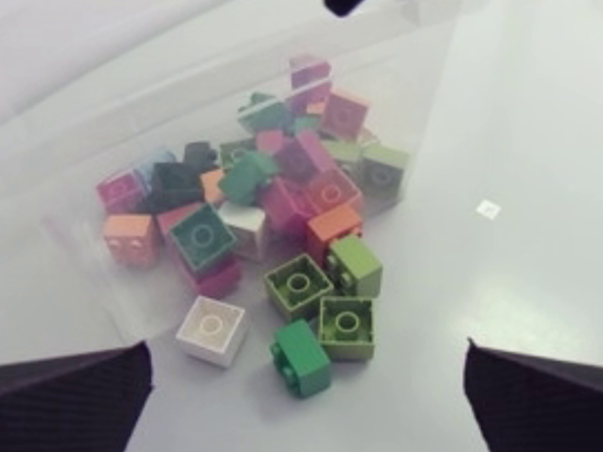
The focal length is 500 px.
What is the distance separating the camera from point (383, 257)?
0.342 metres

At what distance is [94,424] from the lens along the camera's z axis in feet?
0.252

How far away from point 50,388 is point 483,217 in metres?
0.345

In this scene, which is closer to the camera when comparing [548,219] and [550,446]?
[550,446]

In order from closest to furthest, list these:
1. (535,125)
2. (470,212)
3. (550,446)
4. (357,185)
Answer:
(550,446) → (357,185) → (470,212) → (535,125)

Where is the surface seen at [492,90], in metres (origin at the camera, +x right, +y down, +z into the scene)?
(0.194, -0.138, 0.473)

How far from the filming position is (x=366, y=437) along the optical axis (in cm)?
26.0

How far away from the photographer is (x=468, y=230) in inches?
13.95

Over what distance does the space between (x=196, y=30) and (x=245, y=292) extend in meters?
0.206

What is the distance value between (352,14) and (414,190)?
189 mm

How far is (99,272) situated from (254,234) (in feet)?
0.319

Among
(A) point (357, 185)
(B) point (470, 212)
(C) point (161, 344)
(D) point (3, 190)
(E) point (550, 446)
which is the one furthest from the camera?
(B) point (470, 212)

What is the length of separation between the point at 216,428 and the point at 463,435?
0.139 m

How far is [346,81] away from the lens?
0.270 m

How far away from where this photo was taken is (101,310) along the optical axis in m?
0.325

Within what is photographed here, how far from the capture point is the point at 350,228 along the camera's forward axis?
322mm

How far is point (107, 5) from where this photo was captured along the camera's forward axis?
0.316m

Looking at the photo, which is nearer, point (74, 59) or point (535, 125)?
point (74, 59)

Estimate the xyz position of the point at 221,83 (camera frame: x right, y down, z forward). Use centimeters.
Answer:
(-3.4, -6.1, 20.8)

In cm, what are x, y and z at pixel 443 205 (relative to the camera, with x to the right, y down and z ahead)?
(10.8, -1.5, 37.2)

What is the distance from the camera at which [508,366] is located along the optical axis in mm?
84

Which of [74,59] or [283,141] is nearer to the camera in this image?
[283,141]

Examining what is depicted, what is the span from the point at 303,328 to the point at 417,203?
15.2 centimetres
